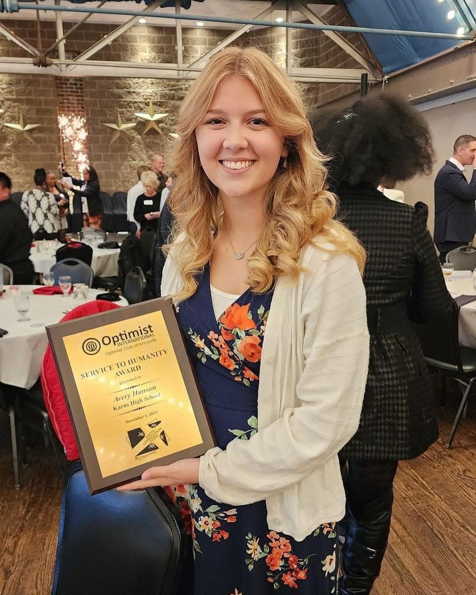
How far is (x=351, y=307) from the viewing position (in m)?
0.94

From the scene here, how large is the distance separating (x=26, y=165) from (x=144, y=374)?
11.6m

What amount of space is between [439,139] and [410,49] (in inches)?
59.6

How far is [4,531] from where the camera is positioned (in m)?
2.44

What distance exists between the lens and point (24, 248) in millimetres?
4711

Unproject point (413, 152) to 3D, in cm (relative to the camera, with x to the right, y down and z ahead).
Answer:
(62, -51, 177)

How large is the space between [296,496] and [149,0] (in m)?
7.47

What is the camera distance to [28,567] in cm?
221

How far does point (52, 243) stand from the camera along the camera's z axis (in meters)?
6.24

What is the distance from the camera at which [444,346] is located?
3021mm

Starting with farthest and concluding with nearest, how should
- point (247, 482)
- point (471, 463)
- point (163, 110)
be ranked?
1. point (163, 110)
2. point (471, 463)
3. point (247, 482)

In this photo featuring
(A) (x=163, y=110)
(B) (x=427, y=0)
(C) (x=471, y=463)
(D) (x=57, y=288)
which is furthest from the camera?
(A) (x=163, y=110)

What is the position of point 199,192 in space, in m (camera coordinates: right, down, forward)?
(-0.09, -0.25, 1.21)

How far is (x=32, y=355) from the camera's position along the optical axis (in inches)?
109

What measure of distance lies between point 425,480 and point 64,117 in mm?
11085

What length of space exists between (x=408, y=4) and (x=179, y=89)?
582cm

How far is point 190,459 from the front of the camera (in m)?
1.02

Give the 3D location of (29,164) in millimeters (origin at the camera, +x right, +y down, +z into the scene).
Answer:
(-4693, -2985, 11250)

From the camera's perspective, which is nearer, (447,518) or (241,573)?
(241,573)

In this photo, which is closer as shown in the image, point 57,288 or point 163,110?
point 57,288

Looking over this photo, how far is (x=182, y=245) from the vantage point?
1.22 meters

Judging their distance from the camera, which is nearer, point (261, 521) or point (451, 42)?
point (261, 521)

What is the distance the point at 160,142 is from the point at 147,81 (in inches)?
54.3
